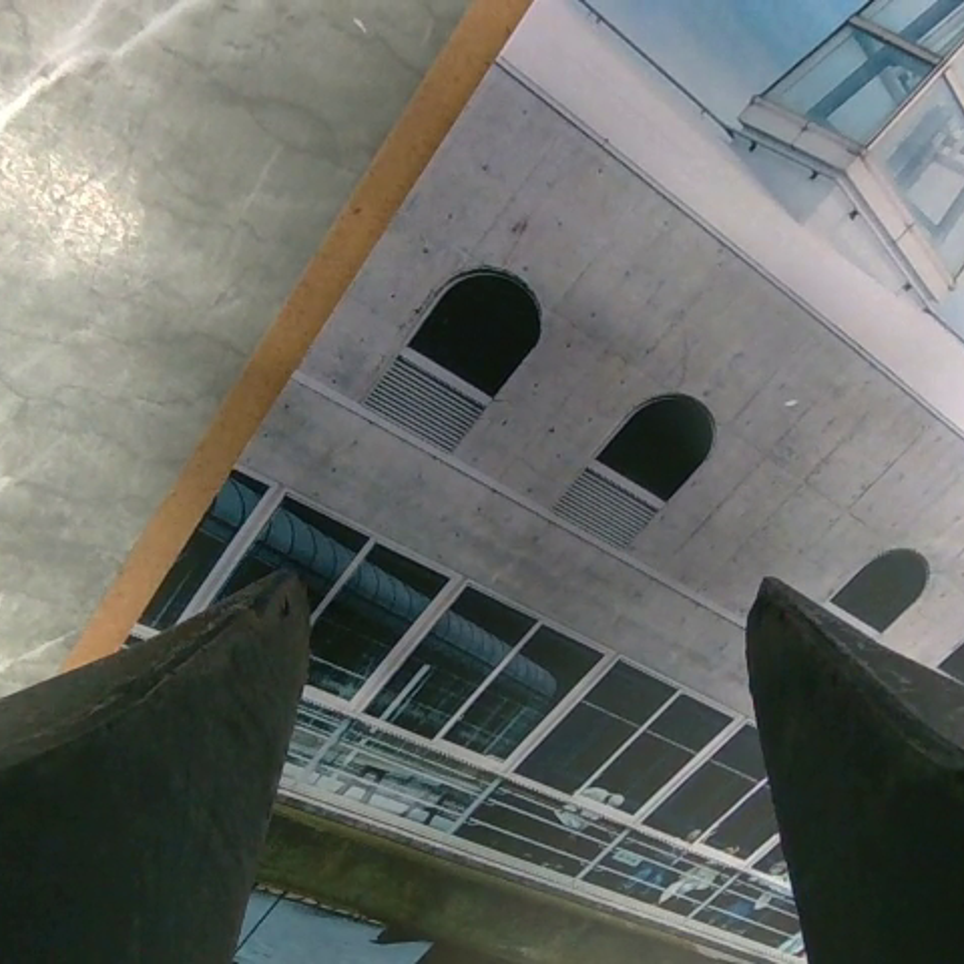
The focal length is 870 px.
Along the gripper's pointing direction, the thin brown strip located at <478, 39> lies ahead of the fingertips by 3.9 cm.
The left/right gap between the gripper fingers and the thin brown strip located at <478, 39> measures 0.5 cm left.
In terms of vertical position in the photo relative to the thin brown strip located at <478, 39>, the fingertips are further down.
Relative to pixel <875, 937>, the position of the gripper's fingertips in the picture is higher.
